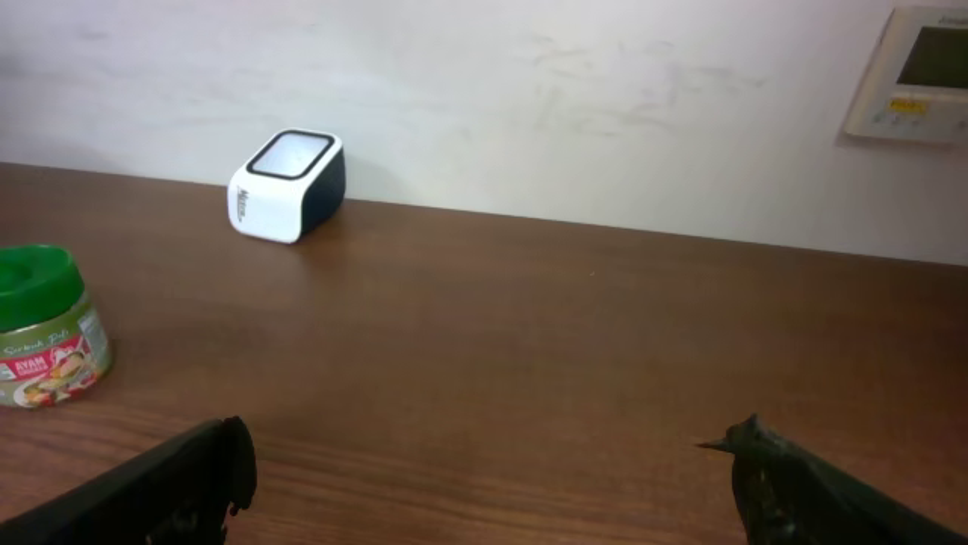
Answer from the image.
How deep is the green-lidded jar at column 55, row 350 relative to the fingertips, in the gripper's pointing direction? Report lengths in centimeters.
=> 17.5 centimeters
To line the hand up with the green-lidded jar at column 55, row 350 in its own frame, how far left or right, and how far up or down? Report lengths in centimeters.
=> left by 25.9 centimeters; down by 9.5 centimeters
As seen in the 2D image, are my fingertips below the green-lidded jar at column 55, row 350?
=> yes
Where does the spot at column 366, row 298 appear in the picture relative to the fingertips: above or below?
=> above
